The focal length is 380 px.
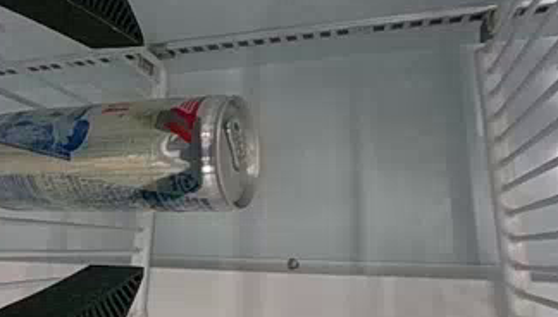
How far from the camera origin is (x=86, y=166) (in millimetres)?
160

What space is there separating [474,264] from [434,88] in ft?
0.463

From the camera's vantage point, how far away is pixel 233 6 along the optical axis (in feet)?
0.901

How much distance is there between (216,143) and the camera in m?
0.148

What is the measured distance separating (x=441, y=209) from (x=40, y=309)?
0.873ft

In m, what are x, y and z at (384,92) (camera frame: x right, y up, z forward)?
(0.090, 0.056, 0.316)

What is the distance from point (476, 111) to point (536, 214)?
0.291 ft

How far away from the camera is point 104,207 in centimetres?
17.2

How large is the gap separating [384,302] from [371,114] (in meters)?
0.149

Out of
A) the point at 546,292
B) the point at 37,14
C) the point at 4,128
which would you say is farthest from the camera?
the point at 546,292

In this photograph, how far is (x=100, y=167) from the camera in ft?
0.521

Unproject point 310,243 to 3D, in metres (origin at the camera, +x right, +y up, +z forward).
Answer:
(0.026, -0.071, 0.310)

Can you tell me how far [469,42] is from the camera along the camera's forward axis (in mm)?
297

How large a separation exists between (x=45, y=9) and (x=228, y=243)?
23.6cm

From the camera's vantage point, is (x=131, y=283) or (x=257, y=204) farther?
(x=257, y=204)

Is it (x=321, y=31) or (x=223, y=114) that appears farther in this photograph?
(x=321, y=31)

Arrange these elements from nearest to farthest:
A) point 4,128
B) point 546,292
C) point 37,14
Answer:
1. point 37,14
2. point 4,128
3. point 546,292

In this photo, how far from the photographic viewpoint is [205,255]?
327 mm

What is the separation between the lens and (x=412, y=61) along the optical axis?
12.31 inches

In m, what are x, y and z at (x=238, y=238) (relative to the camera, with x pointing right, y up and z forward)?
(-0.035, -0.069, 0.324)

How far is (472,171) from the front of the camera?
0.291 meters

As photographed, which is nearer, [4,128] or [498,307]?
[4,128]

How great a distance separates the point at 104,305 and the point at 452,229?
24.8 cm
